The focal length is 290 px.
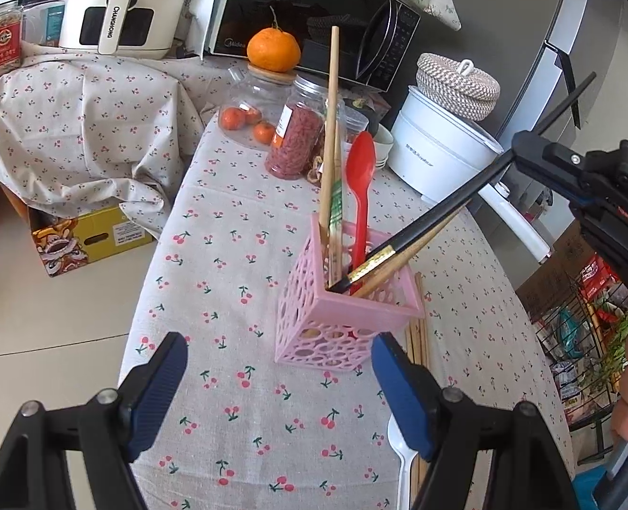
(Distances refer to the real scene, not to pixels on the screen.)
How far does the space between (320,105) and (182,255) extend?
24.7cm

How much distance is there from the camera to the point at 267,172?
0.402 m

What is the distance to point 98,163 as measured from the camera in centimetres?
40.3

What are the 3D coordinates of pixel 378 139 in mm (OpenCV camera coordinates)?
(125, -215, 506)

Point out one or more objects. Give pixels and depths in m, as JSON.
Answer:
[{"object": "cherry-print tablecloth", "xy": [244, 437], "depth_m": 0.171}, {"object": "white plastic spoon", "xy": [400, 466], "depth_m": 0.189}, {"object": "pink perforated holder", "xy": [346, 316], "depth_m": 0.171}, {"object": "red spoon", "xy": [360, 186], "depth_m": 0.202}]

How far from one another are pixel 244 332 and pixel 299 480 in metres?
0.128

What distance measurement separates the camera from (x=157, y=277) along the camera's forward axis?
229 millimetres

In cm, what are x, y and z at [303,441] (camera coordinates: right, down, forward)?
(-0.4, 13.7, 18.3)

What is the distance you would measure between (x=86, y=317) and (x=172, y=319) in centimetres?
40.4

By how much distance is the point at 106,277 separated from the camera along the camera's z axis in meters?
0.506

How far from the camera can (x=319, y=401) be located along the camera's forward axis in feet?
0.694

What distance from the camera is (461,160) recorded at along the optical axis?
467 mm

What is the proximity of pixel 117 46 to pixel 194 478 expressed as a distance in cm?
54.7

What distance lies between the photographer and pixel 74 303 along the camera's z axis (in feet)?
1.430

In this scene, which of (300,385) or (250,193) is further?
(250,193)

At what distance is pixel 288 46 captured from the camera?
34.3 cm

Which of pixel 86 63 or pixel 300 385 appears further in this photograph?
pixel 86 63

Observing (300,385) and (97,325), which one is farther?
(97,325)
